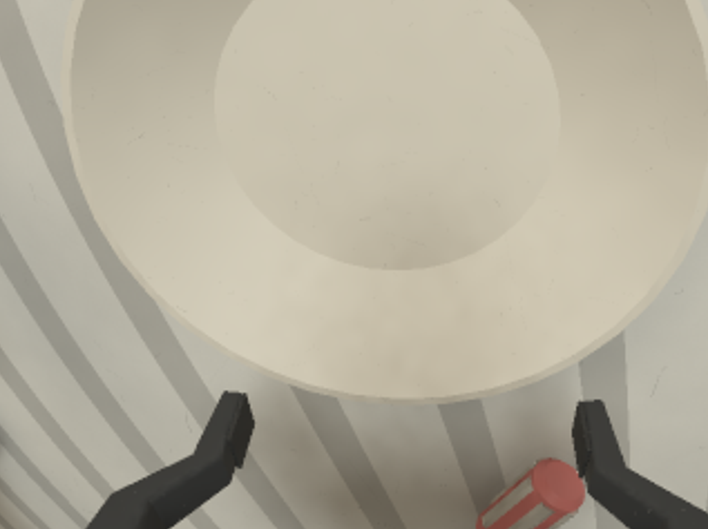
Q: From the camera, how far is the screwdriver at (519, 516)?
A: About 219 mm.
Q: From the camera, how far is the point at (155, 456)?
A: About 277 mm.
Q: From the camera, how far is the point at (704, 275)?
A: About 167 mm.
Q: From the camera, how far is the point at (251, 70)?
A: About 153 mm.
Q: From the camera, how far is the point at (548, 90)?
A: About 141 mm.
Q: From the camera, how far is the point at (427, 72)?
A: About 144 mm.
